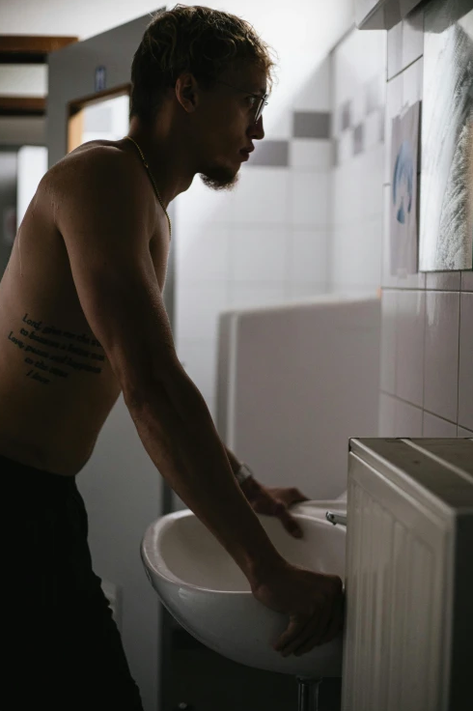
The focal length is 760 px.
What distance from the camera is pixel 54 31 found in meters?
2.77

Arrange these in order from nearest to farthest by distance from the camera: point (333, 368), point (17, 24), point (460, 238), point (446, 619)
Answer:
point (446, 619) → point (460, 238) → point (333, 368) → point (17, 24)

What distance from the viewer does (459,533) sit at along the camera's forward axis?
0.57m

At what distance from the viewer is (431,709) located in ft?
2.00

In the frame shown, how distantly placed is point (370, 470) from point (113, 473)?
1.49 metres

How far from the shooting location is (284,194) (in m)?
2.81

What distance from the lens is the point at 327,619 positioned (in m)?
0.85

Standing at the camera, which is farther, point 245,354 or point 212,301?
point 212,301

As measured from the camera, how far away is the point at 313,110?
2781 millimetres

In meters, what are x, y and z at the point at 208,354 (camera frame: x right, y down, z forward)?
(-0.10, -0.01, 2.77)

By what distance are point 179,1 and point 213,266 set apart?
2.98ft

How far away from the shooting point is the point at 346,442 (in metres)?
2.01

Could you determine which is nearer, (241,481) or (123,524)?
(241,481)

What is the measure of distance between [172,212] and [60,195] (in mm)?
1686

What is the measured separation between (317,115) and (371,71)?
478 mm

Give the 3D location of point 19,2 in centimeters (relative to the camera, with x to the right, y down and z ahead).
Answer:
(-73, -119, 257)

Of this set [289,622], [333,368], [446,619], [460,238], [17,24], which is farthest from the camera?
[17,24]

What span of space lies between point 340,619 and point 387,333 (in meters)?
0.71

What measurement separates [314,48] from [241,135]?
1.75 meters

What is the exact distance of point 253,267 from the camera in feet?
9.25

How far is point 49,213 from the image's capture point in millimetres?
1039

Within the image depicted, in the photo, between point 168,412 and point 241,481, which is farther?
point 241,481

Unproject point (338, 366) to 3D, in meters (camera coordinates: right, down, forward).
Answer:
(0.27, 0.03, 1.99)
